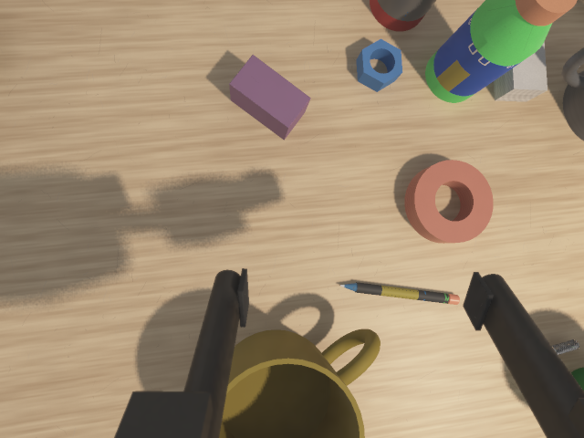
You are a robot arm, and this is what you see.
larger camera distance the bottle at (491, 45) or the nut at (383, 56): the nut
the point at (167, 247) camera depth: 29.3 centimetres
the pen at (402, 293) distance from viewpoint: 30.3 centimetres
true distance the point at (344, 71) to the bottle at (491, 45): 11.1 centimetres
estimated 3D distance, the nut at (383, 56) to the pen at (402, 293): 19.3 centimetres
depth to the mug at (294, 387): 29.1 centimetres
